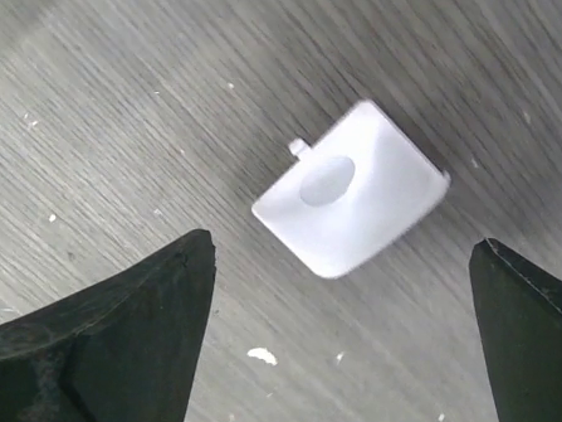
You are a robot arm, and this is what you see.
Operator: The point at 330,284 is it farther from camera than the point at 436,117? Return a boolean.
Robot: true
Operator: Based on this photo, what's the distance between the small white battery cover @ 351,207 and the point at 13,57?
Robot: 4.0 inches
Operator: Which object has the greater depth, the point at 381,194 or the point at 523,291?
Robot: the point at 381,194
Operator: What's the straight distance from the point at 436,117 over to the point at 323,45?
Robot: 1.4 inches
Operator: How far from the camera would you say the small white battery cover @ 351,207 is?
Robot: 6.1 inches
Operator: Quick one: depth of the point at 151,153?
Robot: 6.5 inches
Operator: Give the depth of the point at 323,45 relative to the camera.
Robot: 5.3 inches
